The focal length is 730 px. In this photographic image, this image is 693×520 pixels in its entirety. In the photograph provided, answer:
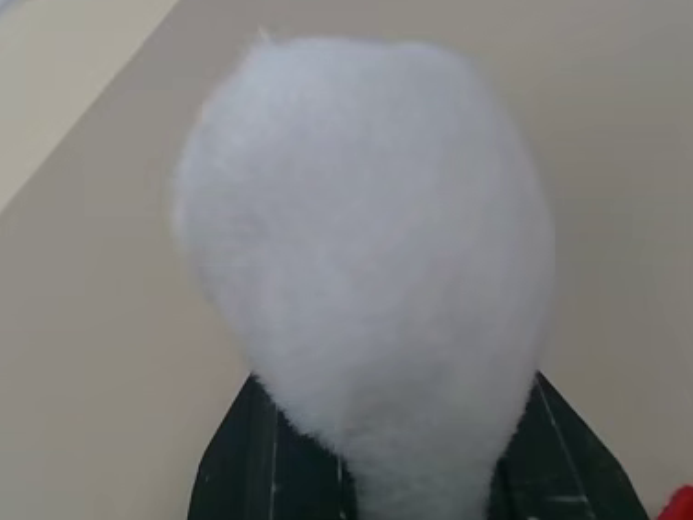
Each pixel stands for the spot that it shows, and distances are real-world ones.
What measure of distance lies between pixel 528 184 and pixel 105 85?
1.037 ft

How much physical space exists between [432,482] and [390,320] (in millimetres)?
15

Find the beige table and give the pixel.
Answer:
(690, 65)

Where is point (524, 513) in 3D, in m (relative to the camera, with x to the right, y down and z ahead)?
(0.015, 0.021, 0.060)

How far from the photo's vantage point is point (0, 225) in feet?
1.05

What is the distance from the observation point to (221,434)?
66 millimetres

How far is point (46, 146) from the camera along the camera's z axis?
34.0cm

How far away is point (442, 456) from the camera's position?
0.203 feet

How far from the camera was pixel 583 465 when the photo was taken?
65mm

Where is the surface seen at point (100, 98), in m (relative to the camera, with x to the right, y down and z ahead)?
(-0.116, -0.076, 0.339)

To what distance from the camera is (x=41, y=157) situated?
337 millimetres

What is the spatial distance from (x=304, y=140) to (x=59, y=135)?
311 millimetres

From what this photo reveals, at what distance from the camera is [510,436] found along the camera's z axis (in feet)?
0.21

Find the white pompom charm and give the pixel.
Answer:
(366, 256)

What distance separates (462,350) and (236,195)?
0.078 ft

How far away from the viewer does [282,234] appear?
0.06 meters
